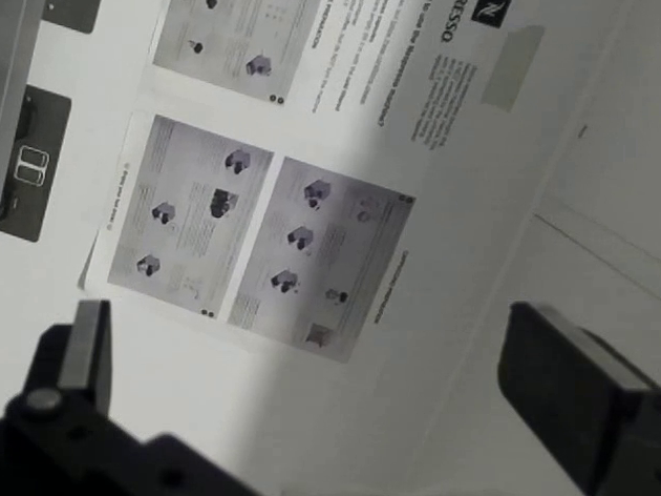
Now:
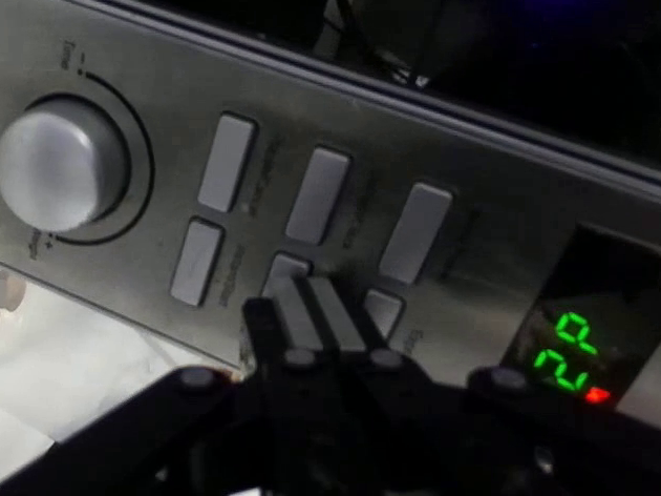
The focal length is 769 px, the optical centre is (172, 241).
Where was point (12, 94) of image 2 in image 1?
out of view
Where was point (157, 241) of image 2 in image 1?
out of view
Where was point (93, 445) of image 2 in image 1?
on the gripper
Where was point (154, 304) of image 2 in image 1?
out of view
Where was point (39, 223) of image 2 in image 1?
out of view
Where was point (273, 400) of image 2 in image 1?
on the gripper
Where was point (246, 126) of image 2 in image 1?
out of view
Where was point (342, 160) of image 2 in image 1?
out of view
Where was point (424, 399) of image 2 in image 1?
on the gripper
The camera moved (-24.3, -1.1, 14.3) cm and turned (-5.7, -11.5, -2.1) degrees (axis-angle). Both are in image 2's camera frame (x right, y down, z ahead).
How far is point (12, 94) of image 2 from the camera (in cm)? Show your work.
Same point in image 1: out of view, so can't triangulate
Depth ≈ 19.8 cm
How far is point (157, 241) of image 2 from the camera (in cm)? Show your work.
Same point in image 1: out of view, so can't triangulate
Depth ≈ 19.7 cm
